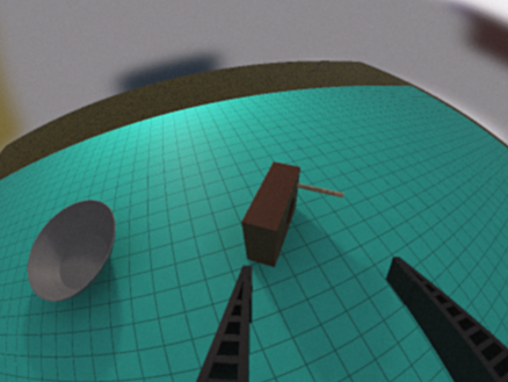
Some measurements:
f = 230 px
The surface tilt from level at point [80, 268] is 0 deg.
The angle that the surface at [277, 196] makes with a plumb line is 90 deg.
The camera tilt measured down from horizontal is 43 deg.
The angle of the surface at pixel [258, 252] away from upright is 0 deg.
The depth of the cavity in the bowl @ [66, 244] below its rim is 1.5 in.
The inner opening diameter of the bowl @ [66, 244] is 6.3 in.
